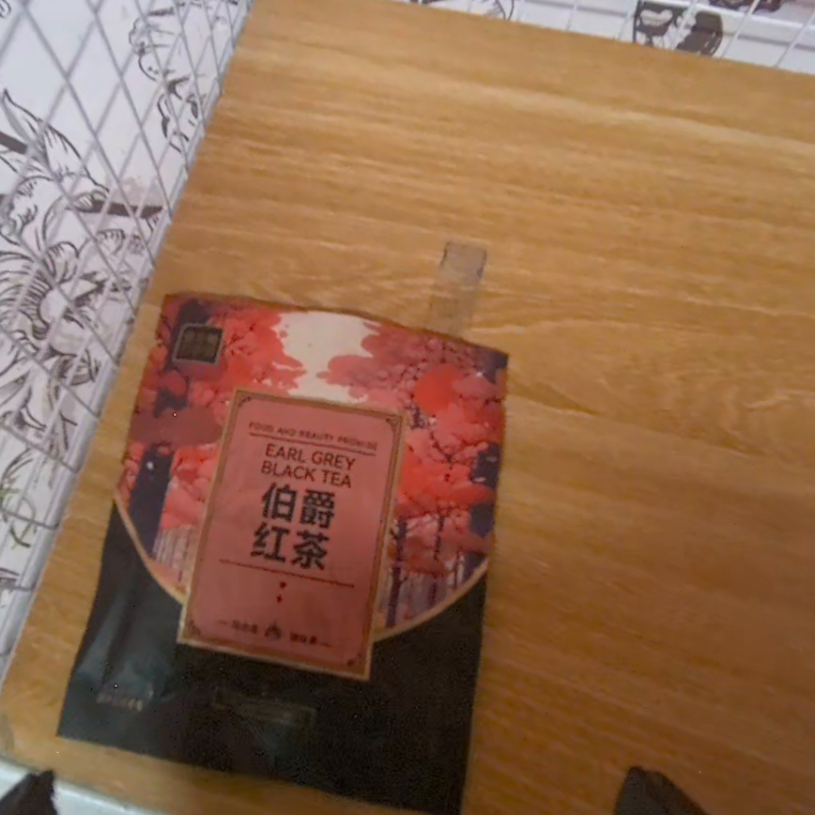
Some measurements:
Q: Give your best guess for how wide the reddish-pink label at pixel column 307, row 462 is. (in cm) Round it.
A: Around 4 centimeters, I'd say.
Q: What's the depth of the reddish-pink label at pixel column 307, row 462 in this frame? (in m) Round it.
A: About 0.13 meters from the camera.
